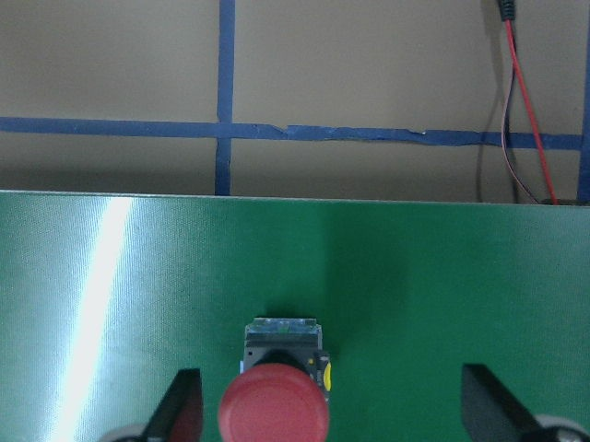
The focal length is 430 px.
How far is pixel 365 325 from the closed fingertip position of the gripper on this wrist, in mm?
62

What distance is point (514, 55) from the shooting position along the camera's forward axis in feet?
0.880

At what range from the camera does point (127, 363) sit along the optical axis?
221 mm

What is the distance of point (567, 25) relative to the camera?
0.880ft

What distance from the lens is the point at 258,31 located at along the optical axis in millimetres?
276

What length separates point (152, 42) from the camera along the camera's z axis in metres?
0.279

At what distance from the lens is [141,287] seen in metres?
0.219

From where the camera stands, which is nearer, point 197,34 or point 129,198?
point 129,198

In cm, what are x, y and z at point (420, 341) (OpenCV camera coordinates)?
(6.1, 6.3, 21.7)

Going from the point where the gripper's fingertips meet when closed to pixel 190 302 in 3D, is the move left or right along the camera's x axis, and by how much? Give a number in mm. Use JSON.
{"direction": "left", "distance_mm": 68}

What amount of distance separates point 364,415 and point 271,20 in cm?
24.2

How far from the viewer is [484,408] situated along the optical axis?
0.127 m

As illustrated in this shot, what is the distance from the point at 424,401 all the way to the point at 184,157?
205 millimetres

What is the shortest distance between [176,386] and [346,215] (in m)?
0.115

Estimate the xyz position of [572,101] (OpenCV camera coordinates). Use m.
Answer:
(0.174, -0.075, 0.272)

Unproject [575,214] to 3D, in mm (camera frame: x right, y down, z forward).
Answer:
(136, -2, 210)

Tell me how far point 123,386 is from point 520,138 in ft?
0.910

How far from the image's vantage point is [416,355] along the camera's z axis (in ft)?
0.712

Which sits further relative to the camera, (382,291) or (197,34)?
(197,34)

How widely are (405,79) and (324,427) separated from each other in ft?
0.692

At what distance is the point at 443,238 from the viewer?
0.697 ft

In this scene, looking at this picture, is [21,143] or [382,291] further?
[21,143]

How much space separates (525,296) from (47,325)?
24.6 centimetres

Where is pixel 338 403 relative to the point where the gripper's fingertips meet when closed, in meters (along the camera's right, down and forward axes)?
(0.009, 0.035, 0.059)

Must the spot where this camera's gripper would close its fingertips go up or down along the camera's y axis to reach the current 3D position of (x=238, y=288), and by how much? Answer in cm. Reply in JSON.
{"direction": "up", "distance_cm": 2.4}
